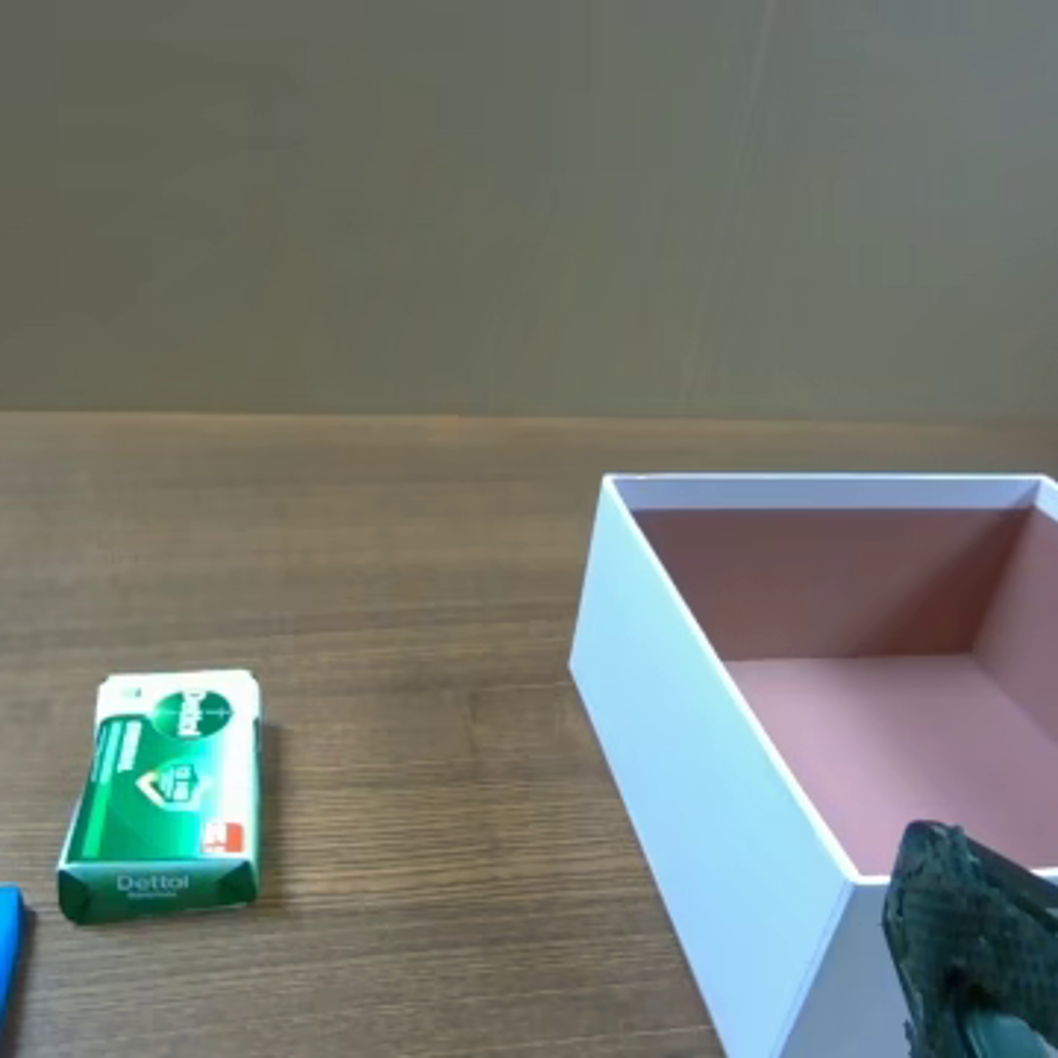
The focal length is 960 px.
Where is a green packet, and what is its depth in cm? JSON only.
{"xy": [157, 856], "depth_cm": 27.8}
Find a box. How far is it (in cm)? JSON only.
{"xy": [883, 650], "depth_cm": 42.6}
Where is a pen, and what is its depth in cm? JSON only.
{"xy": [1, 924], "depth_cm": 27.1}
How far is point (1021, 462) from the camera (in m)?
0.629
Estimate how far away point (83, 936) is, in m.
0.282
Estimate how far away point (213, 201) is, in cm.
54.4
